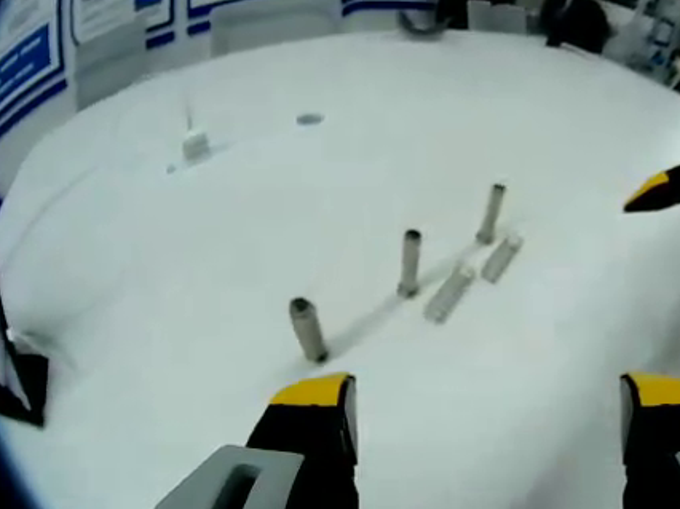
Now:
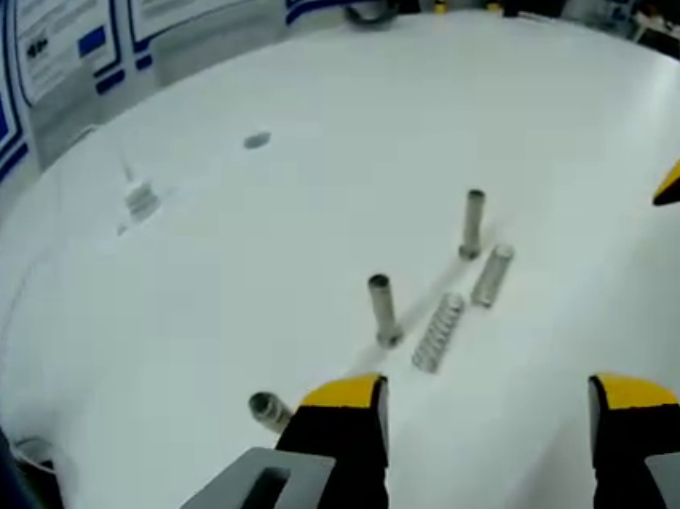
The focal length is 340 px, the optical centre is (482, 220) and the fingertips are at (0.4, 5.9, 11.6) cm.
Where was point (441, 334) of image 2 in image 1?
[450, 298]
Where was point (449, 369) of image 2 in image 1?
[453, 324]
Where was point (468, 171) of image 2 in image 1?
[494, 173]
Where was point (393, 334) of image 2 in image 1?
[412, 288]
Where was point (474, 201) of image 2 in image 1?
[496, 194]
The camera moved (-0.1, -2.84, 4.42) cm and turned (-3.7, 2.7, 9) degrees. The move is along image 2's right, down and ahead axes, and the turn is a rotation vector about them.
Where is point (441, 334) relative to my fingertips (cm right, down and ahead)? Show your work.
In image 1: (450, 298)
Lens distortion: too large to triangulate
Depth by eye ≈ 20.5 cm
Right of the camera ≈ -2.6 cm
Down from the camera ≈ 7.2 cm
From the fingertips = (right, down, depth) − fingertips = (-2.6, 7.2, 20.5) − (0.4, 5.9, 11.6) = (-3.0, 1.3, 8.9) cm
Would closing now pinch that exact spot? no
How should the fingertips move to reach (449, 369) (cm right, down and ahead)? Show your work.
In image 1: (453, 324)
Lens distortion: too large to triangulate
Depth by eye ≈ 18.8 cm
Right of the camera ≈ -2.0 cm
Down from the camera ≈ 8.9 cm
From the fingertips = (right, down, depth) − fingertips = (-2.0, 8.9, 18.8) − (0.4, 5.9, 11.6) = (-2.4, 3.0, 7.2) cm
Would closing now pinch that exact spot? no
